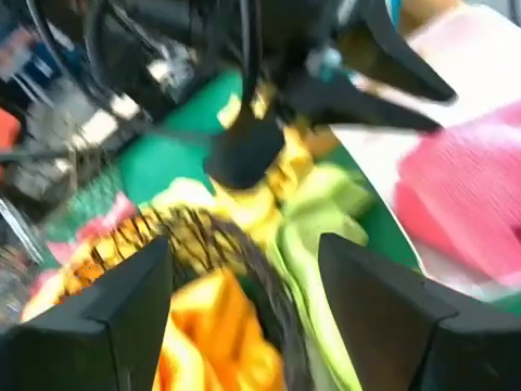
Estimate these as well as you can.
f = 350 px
Which way to the pink towel at (478, 186) from the tool tip, left or right?
Answer:
Right
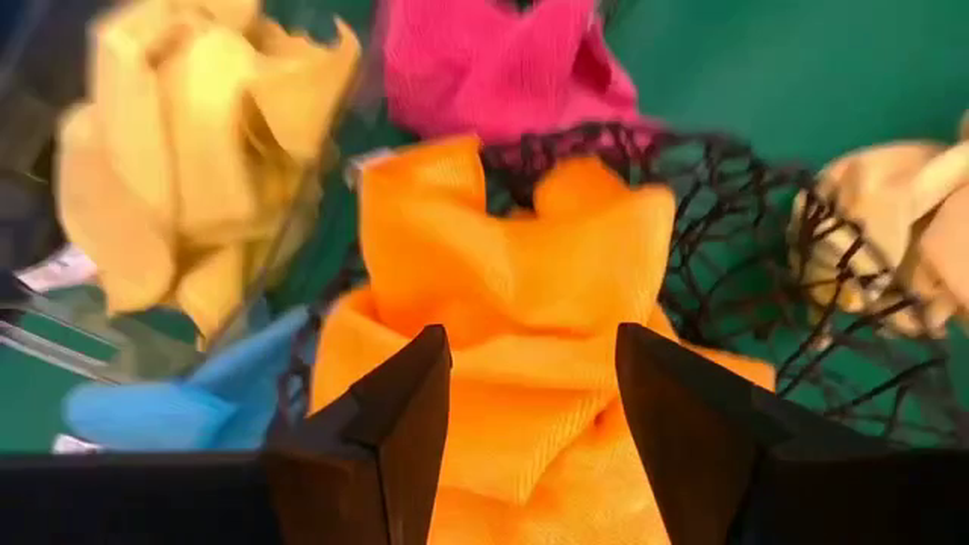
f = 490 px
Which way to the blue towel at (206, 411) from the tool tip, left or right?
Answer:
Left
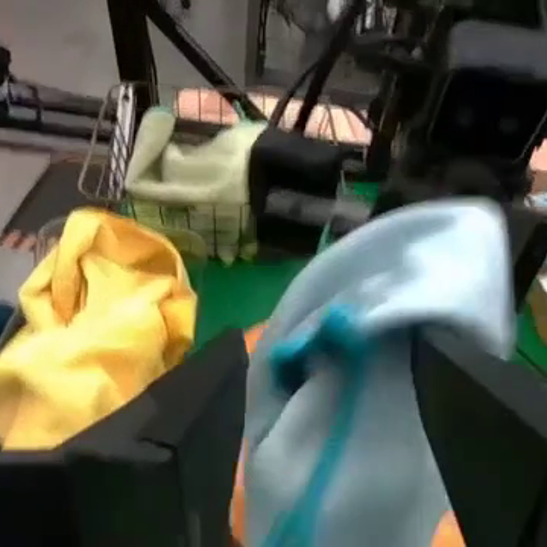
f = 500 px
Which way to the yellow towel at (107, 297) from the tool tip, left or right?
Answer:
Left
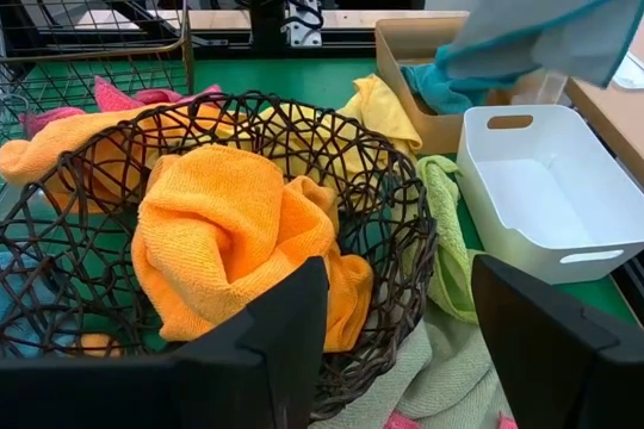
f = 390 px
Which way to the light green towel at (450, 292) from the tool tip, left or right?
Answer:
Right
